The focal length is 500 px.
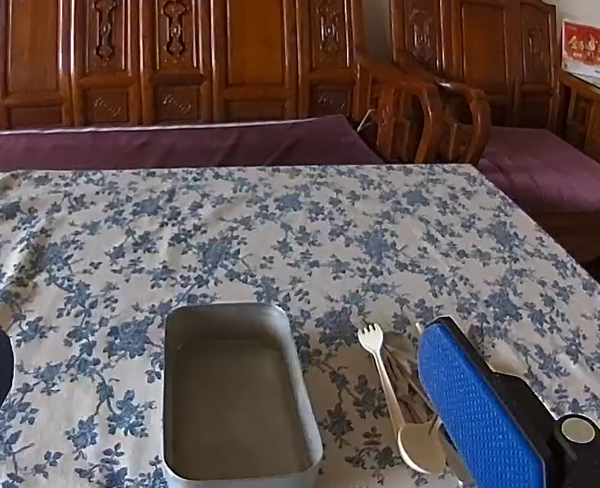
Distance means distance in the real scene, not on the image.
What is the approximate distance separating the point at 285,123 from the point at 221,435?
1.174 metres

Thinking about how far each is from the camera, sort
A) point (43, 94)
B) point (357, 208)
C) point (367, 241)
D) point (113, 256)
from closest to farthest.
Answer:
point (113, 256) < point (367, 241) < point (357, 208) < point (43, 94)

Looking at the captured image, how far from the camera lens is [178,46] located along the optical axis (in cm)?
140.2

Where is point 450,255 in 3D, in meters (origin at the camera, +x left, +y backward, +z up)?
(-0.221, -0.717, -0.020)

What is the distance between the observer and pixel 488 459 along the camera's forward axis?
8.9 centimetres

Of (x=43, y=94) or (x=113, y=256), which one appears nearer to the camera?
(x=113, y=256)

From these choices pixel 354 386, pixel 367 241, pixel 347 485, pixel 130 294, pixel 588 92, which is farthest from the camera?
pixel 588 92

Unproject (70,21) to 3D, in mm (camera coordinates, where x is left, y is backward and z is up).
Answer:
(689, -1308, 675)

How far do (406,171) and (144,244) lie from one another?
0.539 meters

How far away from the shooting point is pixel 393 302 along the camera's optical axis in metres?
0.618

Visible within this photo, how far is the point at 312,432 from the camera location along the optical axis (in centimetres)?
40.2

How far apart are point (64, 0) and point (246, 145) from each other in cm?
74.6

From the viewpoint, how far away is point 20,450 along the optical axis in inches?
14.55

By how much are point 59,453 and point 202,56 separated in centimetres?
129.4

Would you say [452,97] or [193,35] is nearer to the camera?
[452,97]

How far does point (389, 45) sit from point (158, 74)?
2.490ft

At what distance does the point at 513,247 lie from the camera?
750 millimetres

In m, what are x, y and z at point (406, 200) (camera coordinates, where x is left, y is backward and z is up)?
(-0.188, -0.864, 0.072)

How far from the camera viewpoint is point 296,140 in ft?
4.427

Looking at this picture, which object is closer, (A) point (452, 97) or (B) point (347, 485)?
(B) point (347, 485)

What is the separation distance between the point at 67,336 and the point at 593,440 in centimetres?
53.3

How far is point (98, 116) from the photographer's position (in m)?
1.418

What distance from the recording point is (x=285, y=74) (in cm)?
148.8
